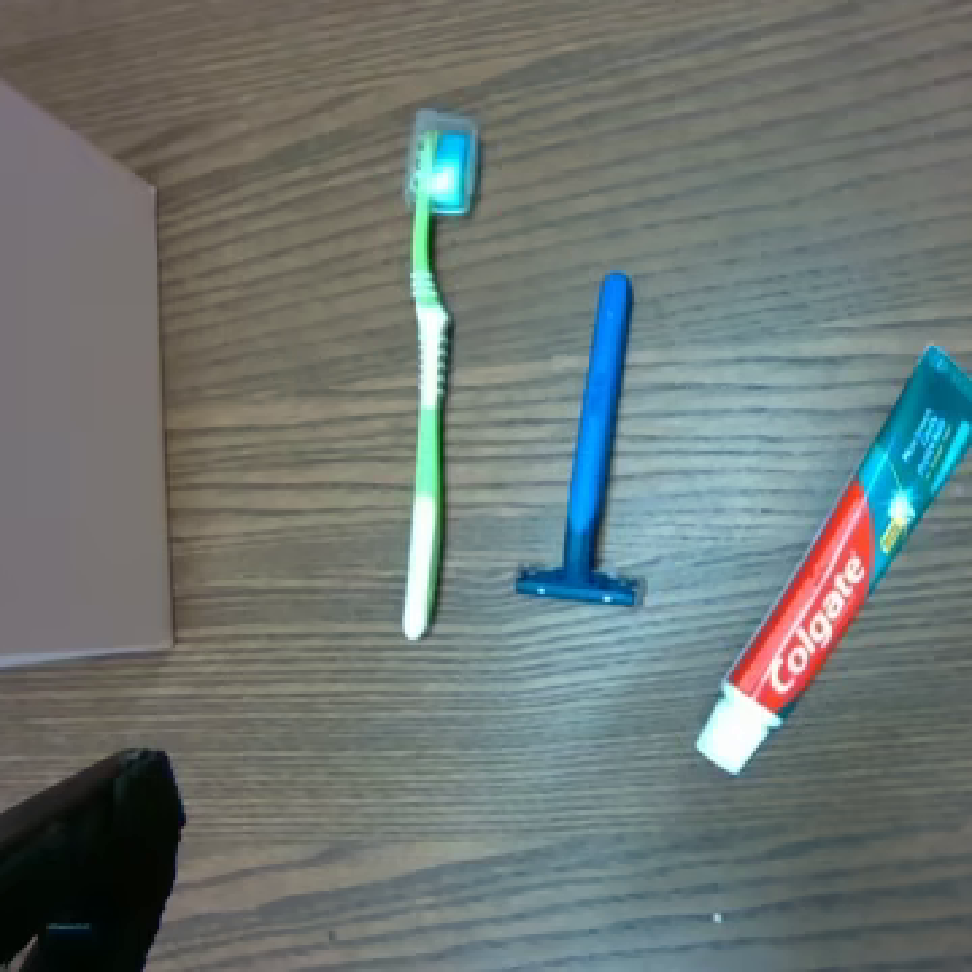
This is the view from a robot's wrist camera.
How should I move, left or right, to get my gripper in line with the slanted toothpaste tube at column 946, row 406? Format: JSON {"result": "right"}
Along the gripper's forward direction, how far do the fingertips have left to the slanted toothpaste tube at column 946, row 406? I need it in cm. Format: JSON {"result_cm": 19.0}
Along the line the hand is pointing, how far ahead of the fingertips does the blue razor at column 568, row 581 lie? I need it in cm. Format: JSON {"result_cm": 18.0}
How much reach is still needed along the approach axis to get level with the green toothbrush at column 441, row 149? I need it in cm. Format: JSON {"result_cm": 27.1}
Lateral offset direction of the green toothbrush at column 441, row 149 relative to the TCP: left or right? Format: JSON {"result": "left"}
